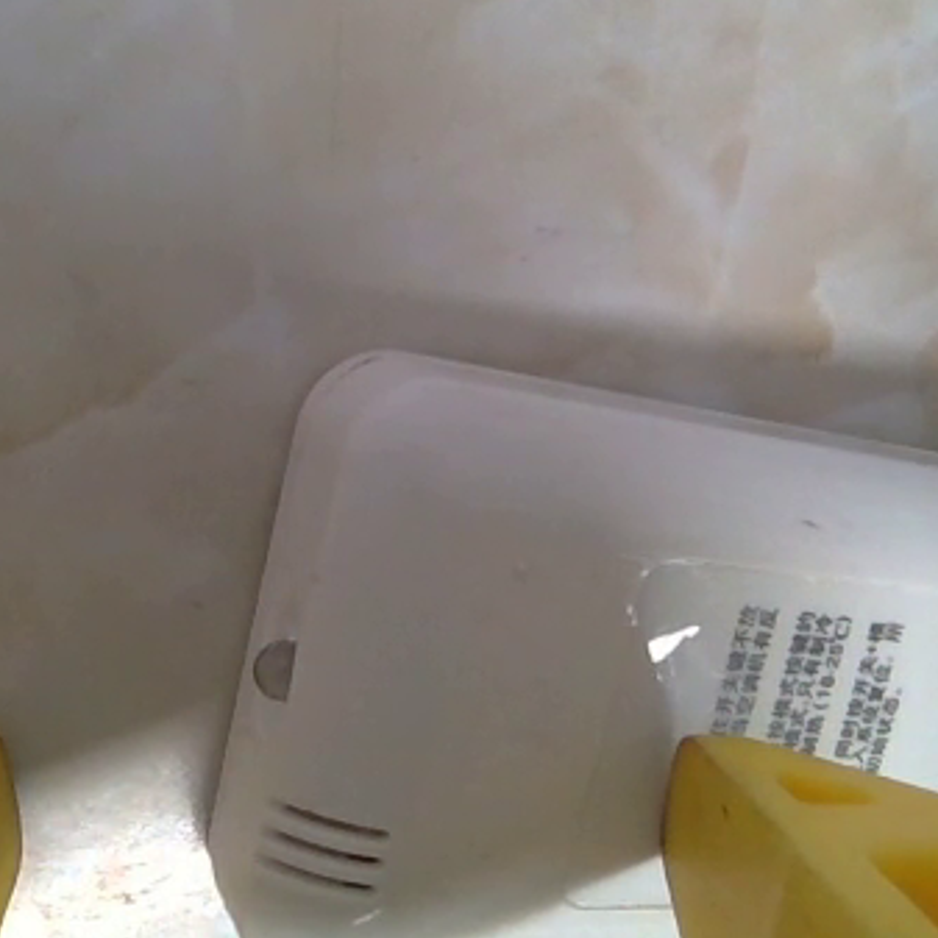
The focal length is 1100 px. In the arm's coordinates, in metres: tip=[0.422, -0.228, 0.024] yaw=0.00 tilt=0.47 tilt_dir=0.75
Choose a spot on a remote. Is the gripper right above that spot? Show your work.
Remote: at (571, 627)
Going straight down, the gripper lands at: (338, 784)
Gap right in the picture ≈ 0.016 m
Gap up in the picture ≈ 0.016 m
Picture right, in the arm's axes = (cos(yaw), sin(yaw)) = (cos(0.00), sin(0.00)) = (1.000, 0.000)
Picture up, in the arm's axes = (-sin(yaw), cos(yaw)) = (0.000, 1.000)
Move = gap right · picture right + gap up · picture up = 0.016 · (1.000, 0.000) + 0.016 · (0.000, 1.000) = (0.016, 0.016) m
New position = tip + move = (0.422, -0.228) + (0.016, 0.016) = (0.438, -0.212) m
Distance to move = √(0.016² + 0.016²) = 0.023 m
Lined up (within 0.02 m)? 0.023 ≥ 0.02, so no
